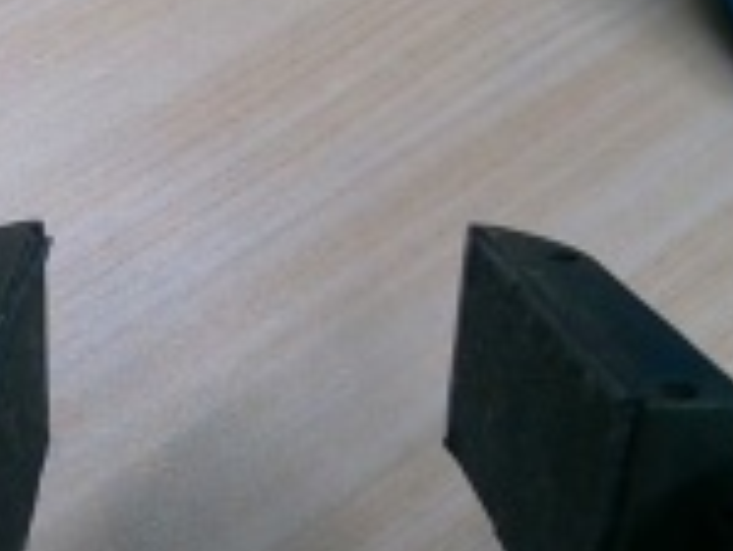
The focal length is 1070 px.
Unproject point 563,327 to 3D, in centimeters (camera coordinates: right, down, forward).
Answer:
(1.5, 0.4, 8.8)

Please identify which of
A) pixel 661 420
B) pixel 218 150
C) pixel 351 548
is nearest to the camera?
pixel 661 420

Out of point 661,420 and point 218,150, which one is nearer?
point 661,420

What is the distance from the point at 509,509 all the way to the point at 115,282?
0.06m

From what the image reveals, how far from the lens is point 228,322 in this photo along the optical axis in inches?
5.37

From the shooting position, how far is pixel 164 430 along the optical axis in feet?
0.42

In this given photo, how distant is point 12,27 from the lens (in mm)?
151

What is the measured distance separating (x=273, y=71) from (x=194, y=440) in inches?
2.26

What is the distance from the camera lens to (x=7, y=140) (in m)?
0.14

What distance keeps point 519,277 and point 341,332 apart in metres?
0.05

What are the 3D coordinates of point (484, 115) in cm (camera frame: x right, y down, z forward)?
(1.6, -2.3, 15.9)

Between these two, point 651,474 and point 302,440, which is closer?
point 651,474

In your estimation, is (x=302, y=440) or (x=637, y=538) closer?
(x=637, y=538)

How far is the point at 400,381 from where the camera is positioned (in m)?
0.14

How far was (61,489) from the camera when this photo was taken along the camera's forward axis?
4.80 inches

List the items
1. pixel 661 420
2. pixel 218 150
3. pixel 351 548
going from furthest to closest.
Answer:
pixel 218 150 > pixel 351 548 > pixel 661 420

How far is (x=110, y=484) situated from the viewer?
0.12 metres

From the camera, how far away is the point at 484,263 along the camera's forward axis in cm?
10.1

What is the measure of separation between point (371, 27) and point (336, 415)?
6.2 cm

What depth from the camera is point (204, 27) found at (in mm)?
157

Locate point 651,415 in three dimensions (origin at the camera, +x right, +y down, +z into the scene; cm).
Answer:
(1.9, 1.0, 7.8)

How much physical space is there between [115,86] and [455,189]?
5.0cm

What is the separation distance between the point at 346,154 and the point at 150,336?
0.04 meters
